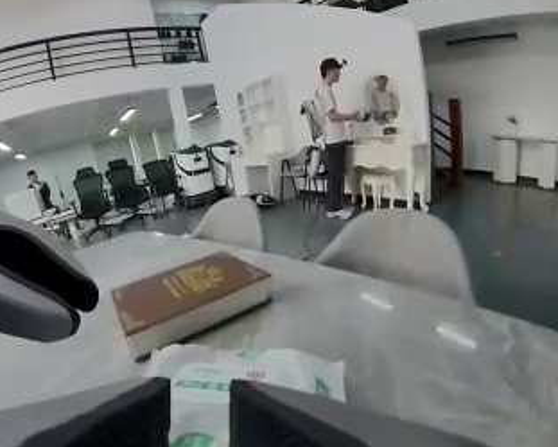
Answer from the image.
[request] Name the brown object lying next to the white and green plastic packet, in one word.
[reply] Book
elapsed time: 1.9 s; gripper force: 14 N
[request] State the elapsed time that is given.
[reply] The elapsed time is 1.9 s.
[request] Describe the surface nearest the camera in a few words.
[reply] A shiny grey table
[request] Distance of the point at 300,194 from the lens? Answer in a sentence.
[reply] The z-distance from the camera to the point at 300,194 is 4.57 m.
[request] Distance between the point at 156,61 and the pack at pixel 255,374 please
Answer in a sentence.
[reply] The vector from the point at 156,61 to the pack at pixel 255,374 has a length of 6.01 m.
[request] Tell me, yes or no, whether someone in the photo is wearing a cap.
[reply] Yes, the person standing near the white dressing table is wearing a dark cap.
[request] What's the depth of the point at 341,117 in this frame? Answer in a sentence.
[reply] The picture puts the point at 341,117 at a depth of 3.43 m.
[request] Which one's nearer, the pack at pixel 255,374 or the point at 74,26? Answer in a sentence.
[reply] Of the pack at pixel 255,374 and the point at 74,26, nearest the camera position is the pack at pixel 255,374.
